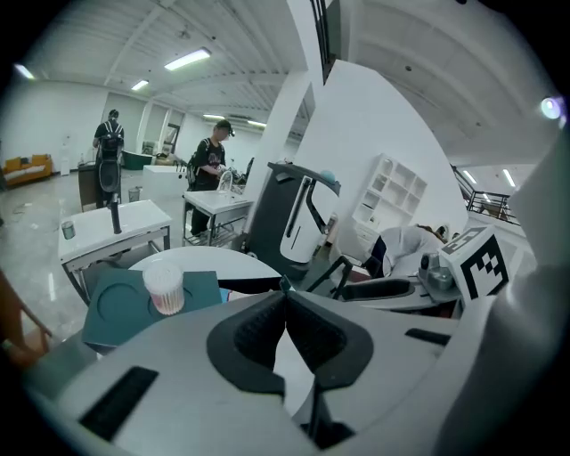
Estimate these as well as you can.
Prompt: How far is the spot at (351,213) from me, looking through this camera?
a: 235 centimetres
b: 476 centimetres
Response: a

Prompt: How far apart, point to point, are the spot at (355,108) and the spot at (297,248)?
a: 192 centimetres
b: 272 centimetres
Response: b

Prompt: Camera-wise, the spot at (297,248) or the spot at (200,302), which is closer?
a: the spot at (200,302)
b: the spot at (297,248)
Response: a

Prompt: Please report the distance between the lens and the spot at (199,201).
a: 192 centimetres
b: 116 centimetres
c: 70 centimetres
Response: b

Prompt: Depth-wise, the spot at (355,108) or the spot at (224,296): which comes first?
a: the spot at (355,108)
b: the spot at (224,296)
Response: b

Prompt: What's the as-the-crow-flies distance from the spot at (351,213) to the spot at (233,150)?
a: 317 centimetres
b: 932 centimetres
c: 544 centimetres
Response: c

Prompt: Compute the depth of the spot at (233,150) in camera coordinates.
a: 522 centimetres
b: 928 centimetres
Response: a

